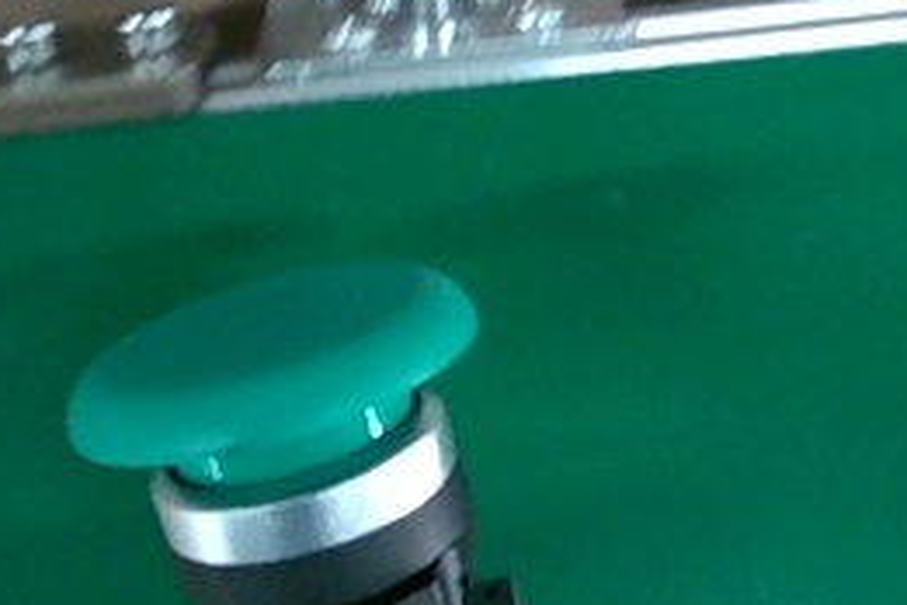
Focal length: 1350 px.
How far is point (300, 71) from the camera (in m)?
0.169
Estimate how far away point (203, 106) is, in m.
0.167
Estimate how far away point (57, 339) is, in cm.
17.7
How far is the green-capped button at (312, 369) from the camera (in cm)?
12.3
